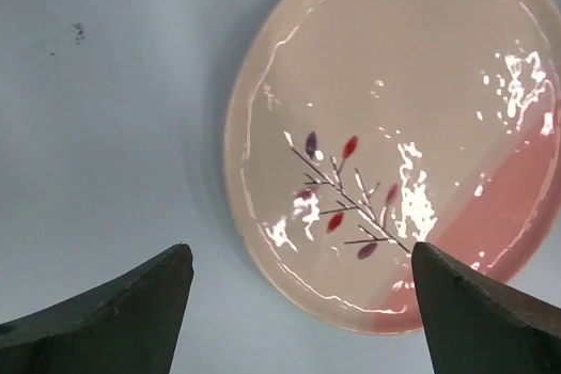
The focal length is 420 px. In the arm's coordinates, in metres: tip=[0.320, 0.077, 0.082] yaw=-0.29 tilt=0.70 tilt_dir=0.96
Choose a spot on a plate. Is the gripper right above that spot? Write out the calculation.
Plate: at (407, 105)
Where the gripper would land: (268, 209)
Gap right in the image ≈ 0.075 m
Gap up in the image ≈ 0.050 m
Image right, in the arm's axes = (cos(yaw), sin(yaw)) = (cos(-0.29), sin(-0.29)) = (0.958, -0.286)
Image up, in the arm's axes = (-sin(yaw), cos(yaw)) = (0.286, 0.958)
Move = gap right × image right + gap up × image up = 0.075 × (0.958, -0.286) + 0.050 × (0.286, 0.958) = (0.086, 0.026) m
New position = tip + move = (0.320, 0.077) + (0.086, 0.026) = (0.406, 0.103) m
Distance to move = √(0.086² + 0.026²) = 0.090 m
Lined up (within 0.02 m)? 0.090 ≥ 0.02, so no
